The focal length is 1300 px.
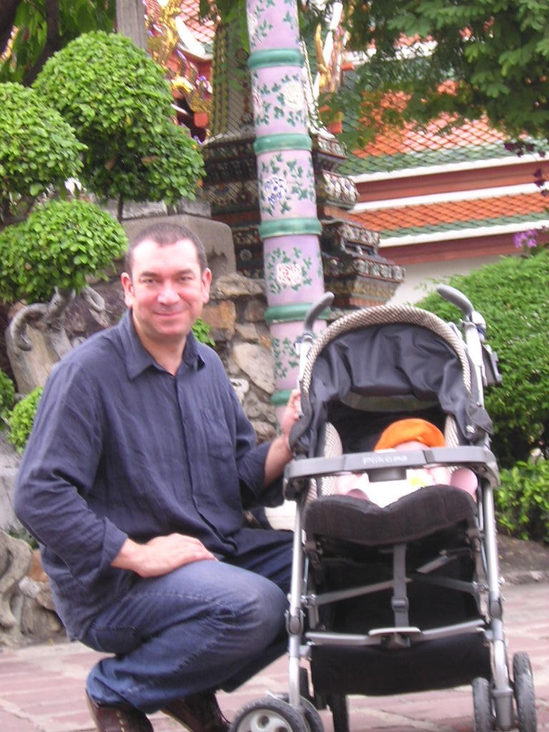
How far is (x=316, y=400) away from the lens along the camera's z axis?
11.7 ft

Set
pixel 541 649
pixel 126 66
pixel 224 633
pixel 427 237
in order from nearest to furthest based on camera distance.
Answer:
1. pixel 224 633
2. pixel 541 649
3. pixel 126 66
4. pixel 427 237

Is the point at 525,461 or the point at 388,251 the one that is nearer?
the point at 525,461

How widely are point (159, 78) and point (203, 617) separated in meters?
3.51

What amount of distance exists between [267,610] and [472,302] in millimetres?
4726

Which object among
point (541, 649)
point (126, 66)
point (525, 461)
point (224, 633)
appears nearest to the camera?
point (224, 633)

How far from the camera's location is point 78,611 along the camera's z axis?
3.31 m

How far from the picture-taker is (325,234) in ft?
27.8

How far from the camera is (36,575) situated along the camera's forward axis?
6039 millimetres

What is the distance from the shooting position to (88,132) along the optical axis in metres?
6.02

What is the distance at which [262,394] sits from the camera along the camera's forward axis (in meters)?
7.98

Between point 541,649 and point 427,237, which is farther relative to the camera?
point 427,237

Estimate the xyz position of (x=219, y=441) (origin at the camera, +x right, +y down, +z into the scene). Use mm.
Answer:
(-151, 208, 3582)

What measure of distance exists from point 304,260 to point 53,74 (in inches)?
72.9

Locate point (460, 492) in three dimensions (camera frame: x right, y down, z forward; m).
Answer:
(0.44, 0.30, 3.10)

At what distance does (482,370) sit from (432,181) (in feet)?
36.3

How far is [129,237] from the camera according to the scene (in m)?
7.74

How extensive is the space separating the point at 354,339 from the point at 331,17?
5.28 metres

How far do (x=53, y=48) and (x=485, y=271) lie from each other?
293 cm

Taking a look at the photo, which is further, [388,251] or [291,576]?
[388,251]

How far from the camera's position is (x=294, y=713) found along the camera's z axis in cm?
310

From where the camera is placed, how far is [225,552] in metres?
3.54

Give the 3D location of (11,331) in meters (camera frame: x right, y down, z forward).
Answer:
(-1.37, -0.18, 6.77)
